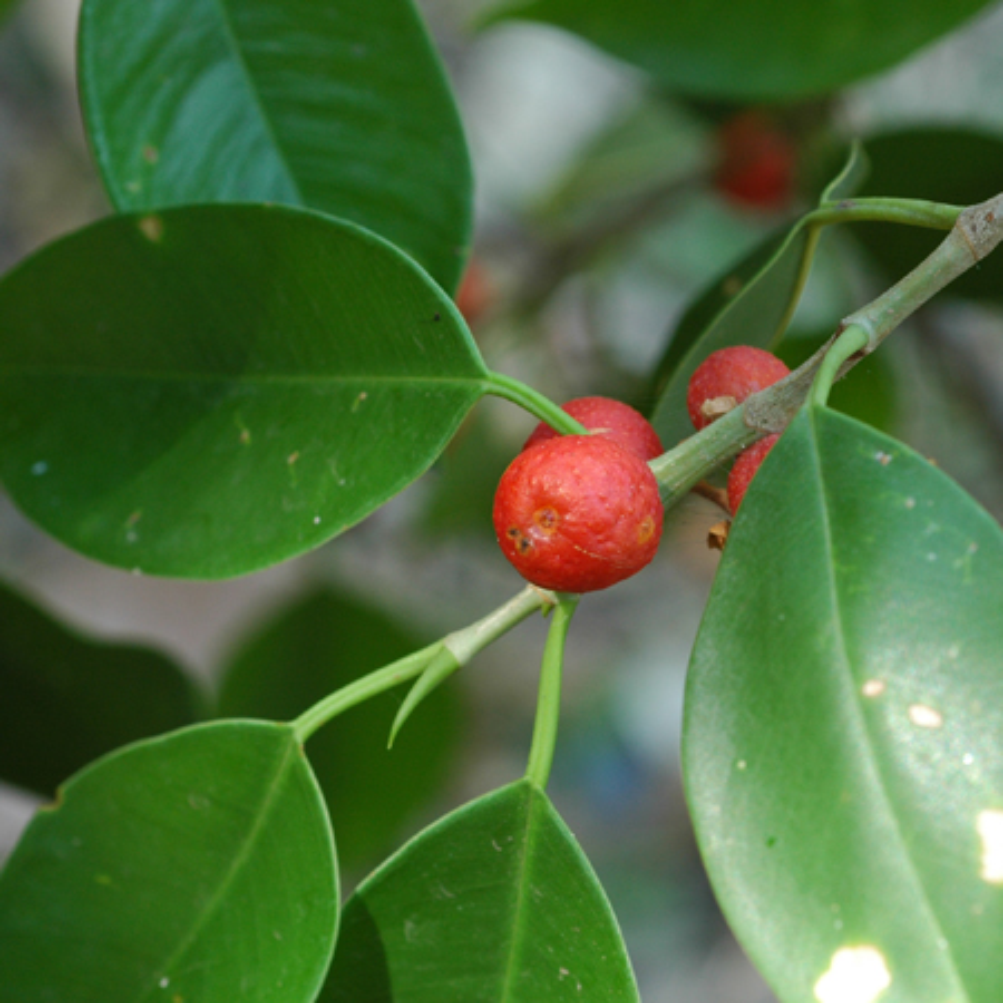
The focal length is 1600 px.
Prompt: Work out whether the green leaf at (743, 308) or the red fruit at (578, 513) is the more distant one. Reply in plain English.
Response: The green leaf, by depth.

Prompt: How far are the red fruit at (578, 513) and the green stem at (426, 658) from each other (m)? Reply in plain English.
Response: Just about 0.016 meters.

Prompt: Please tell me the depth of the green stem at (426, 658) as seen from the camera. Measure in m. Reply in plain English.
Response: 0.104 meters or so.

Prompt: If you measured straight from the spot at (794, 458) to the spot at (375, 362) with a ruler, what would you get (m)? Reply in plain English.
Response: Around 0.029 meters, point to point.

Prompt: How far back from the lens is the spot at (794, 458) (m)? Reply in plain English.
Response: Roughly 0.094 meters from the viewpoint.

